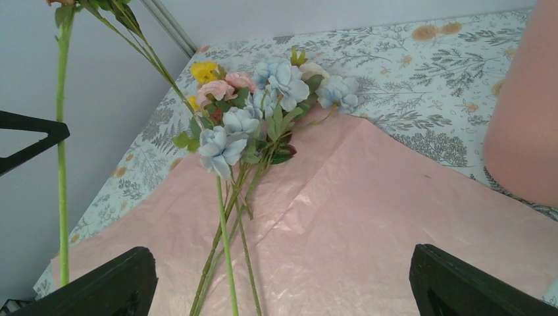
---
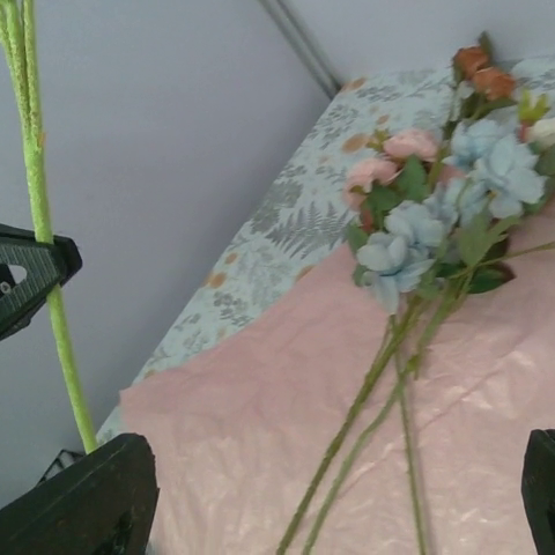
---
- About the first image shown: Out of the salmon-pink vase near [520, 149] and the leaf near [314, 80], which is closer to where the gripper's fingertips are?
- The salmon-pink vase
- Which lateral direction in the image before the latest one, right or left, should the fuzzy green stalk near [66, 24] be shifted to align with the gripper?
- Right
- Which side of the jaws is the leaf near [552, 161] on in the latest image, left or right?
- Right
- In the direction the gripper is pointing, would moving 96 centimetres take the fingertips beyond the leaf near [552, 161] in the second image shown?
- Yes
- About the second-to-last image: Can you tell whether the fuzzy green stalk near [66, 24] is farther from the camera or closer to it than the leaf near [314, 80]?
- Closer
